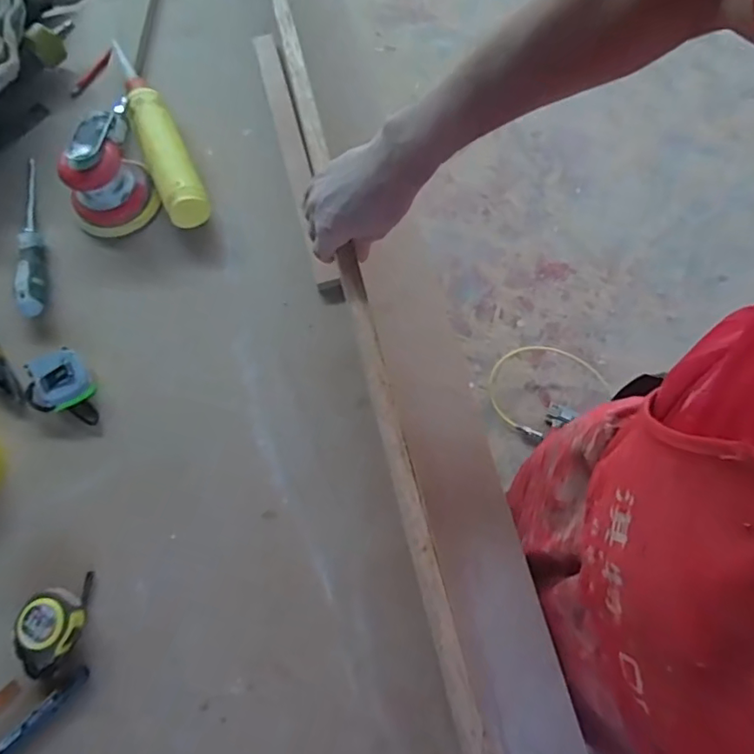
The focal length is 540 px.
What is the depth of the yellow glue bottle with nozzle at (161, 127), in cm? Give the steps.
Edges: (114, 41), (197, 227)
Physical span: about 26.6 cm
Span in pixels = sqrt((197 - 114)^2 + (227 - 41)^2) = 204 px
Distance from the camera = focal length * physical span / span in pixels = 540 * 26.6 / 204 = 70.4 cm
